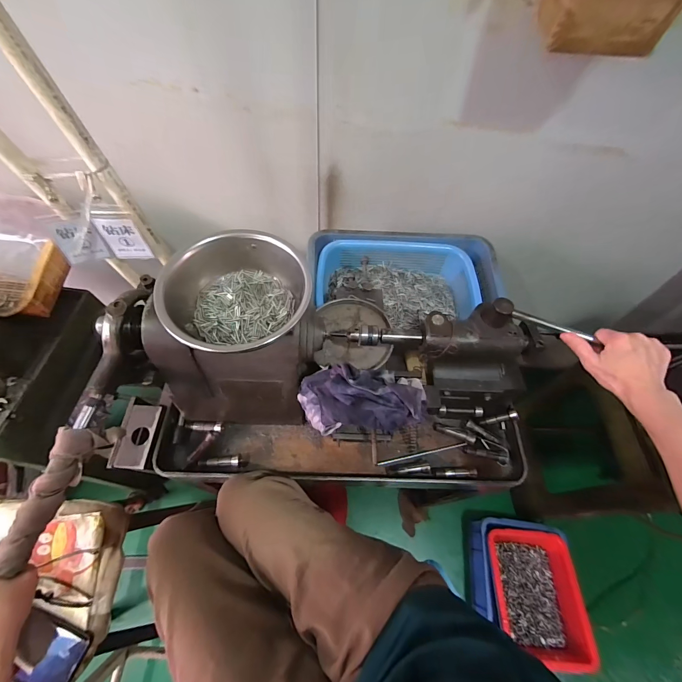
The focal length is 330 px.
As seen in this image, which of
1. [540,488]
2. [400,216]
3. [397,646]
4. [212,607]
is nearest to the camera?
[397,646]

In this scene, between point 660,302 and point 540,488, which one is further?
point 540,488

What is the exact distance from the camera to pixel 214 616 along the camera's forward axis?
0.40 m

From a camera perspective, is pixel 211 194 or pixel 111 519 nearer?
pixel 111 519

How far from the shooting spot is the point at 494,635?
1.242 ft

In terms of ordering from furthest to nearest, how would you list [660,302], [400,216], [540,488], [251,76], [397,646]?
[540,488] > [660,302] > [400,216] > [251,76] > [397,646]

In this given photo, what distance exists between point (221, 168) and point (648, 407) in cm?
89.2

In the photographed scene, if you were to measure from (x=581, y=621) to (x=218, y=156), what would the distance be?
151.2 centimetres

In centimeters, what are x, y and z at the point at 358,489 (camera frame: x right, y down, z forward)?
(6.2, 53.6, 120.0)

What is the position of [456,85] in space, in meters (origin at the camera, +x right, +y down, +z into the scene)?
(0.205, -0.450, 0.586)

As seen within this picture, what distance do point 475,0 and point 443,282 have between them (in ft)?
1.59

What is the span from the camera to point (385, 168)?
0.73 m

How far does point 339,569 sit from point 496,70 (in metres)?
0.81

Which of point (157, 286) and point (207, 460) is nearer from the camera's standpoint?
point (157, 286)

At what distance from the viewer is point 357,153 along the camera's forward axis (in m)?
0.71

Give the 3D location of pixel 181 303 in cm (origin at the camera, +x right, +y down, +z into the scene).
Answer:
(-20.6, -4.8, 42.9)

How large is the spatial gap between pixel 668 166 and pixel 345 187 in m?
0.72

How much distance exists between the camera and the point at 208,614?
1.311 feet

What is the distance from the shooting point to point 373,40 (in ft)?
1.80

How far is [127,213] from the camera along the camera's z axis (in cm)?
51.4

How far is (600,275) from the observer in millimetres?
1065

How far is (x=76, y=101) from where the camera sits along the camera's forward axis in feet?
2.01

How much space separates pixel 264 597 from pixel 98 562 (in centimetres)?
31.3
